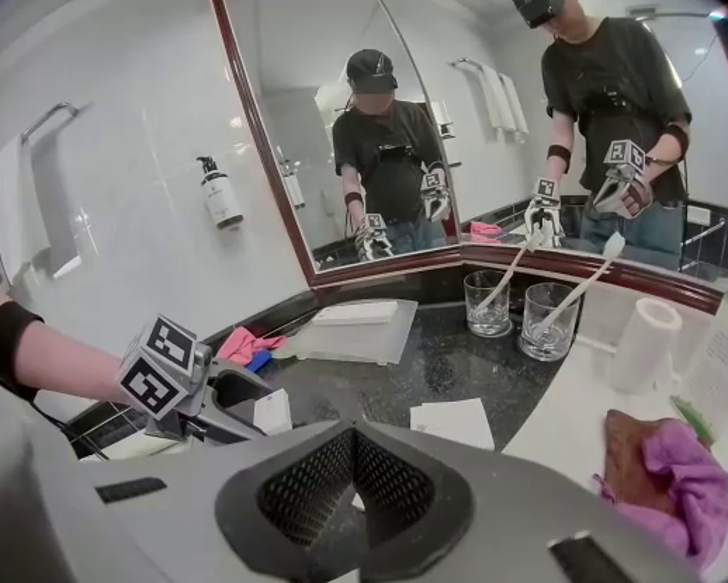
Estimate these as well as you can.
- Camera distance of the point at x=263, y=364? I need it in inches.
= 17.7
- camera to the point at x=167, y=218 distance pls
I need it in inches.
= 14.7
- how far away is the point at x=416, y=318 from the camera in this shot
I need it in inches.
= 18.3
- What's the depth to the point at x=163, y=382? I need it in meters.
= 0.140
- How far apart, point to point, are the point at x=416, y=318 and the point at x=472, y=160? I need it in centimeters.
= 83.5
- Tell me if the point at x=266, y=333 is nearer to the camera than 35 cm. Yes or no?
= No
